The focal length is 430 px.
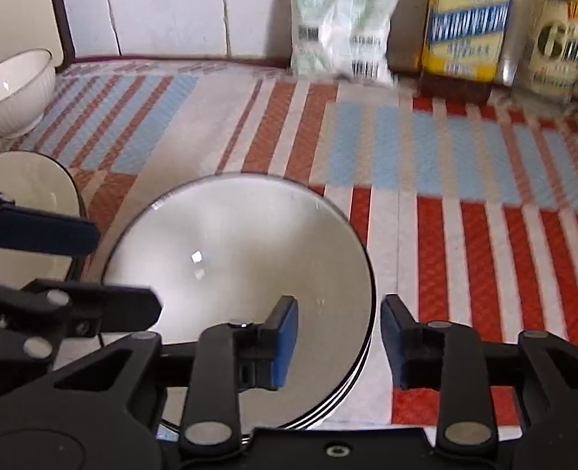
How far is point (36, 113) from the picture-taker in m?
0.385

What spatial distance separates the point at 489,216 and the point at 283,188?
18.6 centimetres

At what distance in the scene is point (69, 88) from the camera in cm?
45.4

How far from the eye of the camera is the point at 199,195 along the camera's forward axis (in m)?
0.193

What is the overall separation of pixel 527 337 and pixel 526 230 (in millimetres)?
239

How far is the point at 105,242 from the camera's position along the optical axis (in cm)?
30.0

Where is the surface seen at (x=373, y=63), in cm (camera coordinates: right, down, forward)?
(7.9, -16.5, 39.5)

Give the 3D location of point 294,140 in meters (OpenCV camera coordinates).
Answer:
(0.004, -0.079, 0.363)

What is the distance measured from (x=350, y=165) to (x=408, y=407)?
0.636 feet

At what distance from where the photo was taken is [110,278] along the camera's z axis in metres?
0.191

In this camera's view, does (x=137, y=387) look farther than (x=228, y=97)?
No

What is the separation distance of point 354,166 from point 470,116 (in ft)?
0.457

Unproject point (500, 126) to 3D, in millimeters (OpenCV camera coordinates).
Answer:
(197, -101, 369)

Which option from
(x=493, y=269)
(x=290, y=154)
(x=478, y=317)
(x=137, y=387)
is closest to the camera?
(x=137, y=387)

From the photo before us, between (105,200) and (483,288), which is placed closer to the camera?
(483,288)

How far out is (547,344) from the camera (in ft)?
0.260

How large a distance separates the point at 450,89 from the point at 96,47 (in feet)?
1.429

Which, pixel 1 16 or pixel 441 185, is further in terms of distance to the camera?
pixel 1 16

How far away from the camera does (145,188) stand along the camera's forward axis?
0.334 metres

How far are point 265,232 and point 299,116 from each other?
227mm

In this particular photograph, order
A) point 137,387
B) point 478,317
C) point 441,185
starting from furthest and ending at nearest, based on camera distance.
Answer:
point 441,185 → point 478,317 → point 137,387

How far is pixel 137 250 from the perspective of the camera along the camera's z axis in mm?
196

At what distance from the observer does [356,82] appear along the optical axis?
41.9 cm
